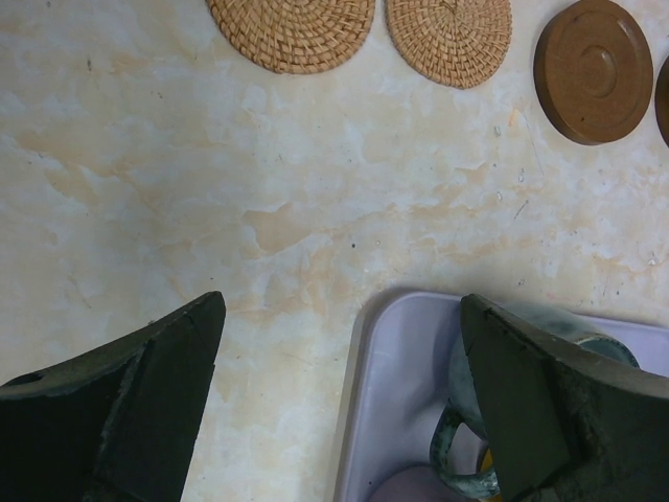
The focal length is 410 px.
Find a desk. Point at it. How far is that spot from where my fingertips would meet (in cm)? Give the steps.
Where the fingertips would meet: at (342, 304), depth: about 14.9 cm
Desk: at (210, 188), depth: about 24.0 cm
Forward = object depth - fingertip depth = 24.0 - 14.9 = 9.1 cm
Right of the fingertips: about -7.7 cm
Down from the fingertips: about -5.6 cm
Total distance = sqrt(forward^2 + right^2 + down^2) = sqrt(9.1^2 + (-7.7)^2 + (-5.6)^2) = 13.2 cm
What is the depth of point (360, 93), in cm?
26.5
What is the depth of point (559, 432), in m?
0.081
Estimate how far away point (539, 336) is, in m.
0.101
